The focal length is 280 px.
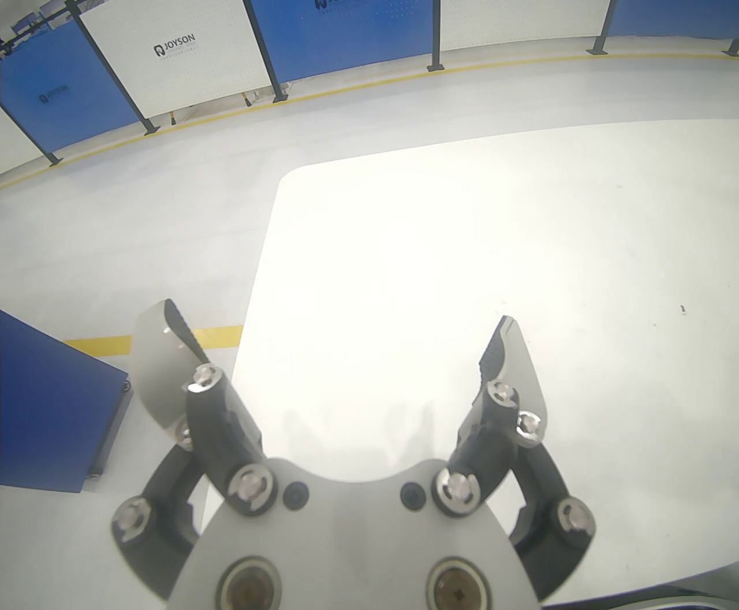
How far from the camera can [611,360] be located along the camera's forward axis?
0.815ft

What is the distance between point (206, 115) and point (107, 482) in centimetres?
335.4

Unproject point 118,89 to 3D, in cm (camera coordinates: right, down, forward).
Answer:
(-236.2, -210.9, 246.4)

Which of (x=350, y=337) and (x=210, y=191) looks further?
(x=210, y=191)

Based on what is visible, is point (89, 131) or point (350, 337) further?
point (89, 131)

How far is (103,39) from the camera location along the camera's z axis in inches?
80.87

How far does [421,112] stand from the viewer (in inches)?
79.11

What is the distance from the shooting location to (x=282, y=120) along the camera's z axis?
2387mm

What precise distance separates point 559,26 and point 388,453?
3.541m

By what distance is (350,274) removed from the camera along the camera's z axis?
36.0 centimetres

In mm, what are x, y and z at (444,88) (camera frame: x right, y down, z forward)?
(701, -1769, 2183)

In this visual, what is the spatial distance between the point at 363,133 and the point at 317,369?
214.2cm

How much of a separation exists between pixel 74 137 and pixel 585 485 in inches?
190.23

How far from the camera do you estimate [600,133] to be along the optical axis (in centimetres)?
45.0

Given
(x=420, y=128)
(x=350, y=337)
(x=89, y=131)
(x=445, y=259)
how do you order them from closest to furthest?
(x=350, y=337)
(x=445, y=259)
(x=420, y=128)
(x=89, y=131)

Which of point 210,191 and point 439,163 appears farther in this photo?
point 210,191

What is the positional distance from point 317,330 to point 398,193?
262 mm

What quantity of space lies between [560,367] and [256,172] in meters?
2.156

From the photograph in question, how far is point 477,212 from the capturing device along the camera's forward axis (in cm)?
38.8

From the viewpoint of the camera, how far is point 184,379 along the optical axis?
0.083 metres

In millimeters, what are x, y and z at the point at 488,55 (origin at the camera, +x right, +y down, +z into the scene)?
(1173, -2252, 2353)

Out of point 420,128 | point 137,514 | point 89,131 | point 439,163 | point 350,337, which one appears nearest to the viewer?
point 137,514

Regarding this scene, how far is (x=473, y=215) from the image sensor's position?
0.385m
